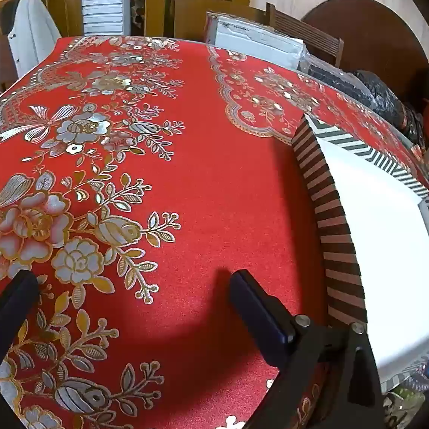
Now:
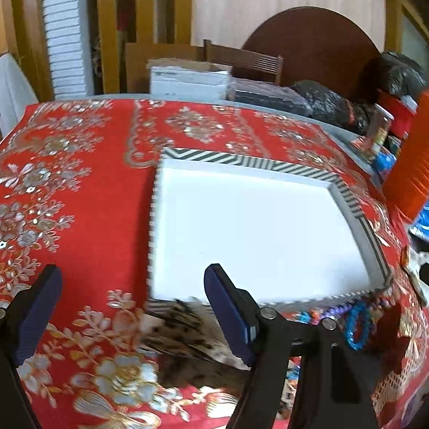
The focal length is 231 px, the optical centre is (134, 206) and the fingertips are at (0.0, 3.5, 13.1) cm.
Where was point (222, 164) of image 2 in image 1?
[357, 155]
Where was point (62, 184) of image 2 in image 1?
[138, 143]
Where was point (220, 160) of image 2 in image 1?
[356, 149]
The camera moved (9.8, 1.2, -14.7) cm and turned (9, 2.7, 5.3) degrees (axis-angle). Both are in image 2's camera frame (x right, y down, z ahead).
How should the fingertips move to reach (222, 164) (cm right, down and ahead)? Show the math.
Same point in image 1: (357, 155)
Lens distortion: too large to triangulate
Depth ≈ 32.6 cm
Right of the camera ≈ 13.3 cm
Down from the camera ≈ -6.3 cm
Offset = (right, down, depth) - fingertips = (13.3, -6.3, 32.6) - (0.0, 3.5, 13.1) = (13.3, -9.8, 19.5) cm
Between the fingers? no
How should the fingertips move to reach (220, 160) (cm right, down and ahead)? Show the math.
Same point in image 1: (356, 149)
Lens distortion: too large to triangulate
Depth ≈ 32.4 cm
Right of the camera ≈ 12.8 cm
Down from the camera ≈ -6.9 cm
Offset = (right, down, depth) - fingertips = (12.8, -6.9, 32.4) - (0.0, 3.5, 13.1) = (12.8, -10.4, 19.3) cm
Between the fingers? no
